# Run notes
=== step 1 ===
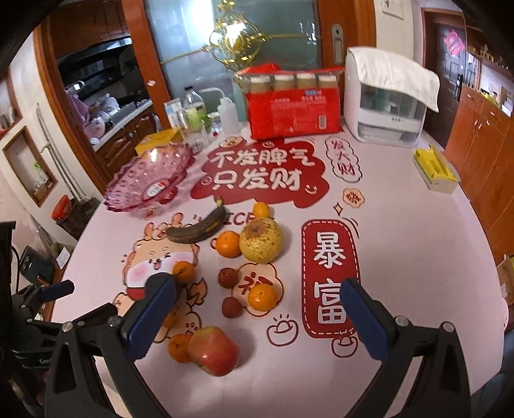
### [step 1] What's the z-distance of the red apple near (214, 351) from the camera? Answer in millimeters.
185 mm

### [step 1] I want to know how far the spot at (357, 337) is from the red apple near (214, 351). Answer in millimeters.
195 mm

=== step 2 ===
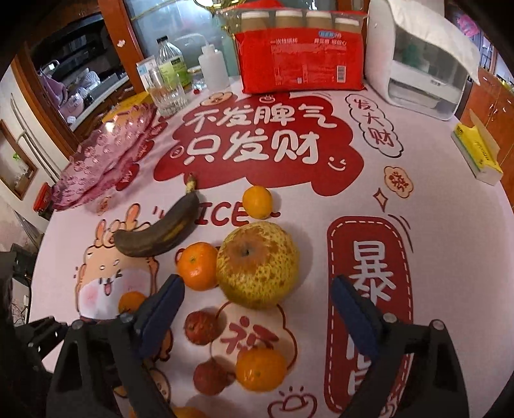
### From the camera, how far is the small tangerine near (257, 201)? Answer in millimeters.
195 mm

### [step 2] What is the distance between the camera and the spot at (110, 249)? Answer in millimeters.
223 mm

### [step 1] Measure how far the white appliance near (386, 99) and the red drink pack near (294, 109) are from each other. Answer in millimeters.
273 mm

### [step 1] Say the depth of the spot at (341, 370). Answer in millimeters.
192 mm

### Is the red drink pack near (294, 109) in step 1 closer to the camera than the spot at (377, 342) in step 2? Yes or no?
no

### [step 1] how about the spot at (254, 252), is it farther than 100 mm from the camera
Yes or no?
yes

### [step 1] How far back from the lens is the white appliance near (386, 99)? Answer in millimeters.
378 mm

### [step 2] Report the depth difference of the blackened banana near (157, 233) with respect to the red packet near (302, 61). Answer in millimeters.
-101 mm

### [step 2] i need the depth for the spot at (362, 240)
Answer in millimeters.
186 mm

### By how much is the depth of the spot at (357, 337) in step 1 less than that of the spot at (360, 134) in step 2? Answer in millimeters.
51 mm

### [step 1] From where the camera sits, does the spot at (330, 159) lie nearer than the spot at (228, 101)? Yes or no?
yes

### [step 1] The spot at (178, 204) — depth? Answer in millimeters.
436 mm

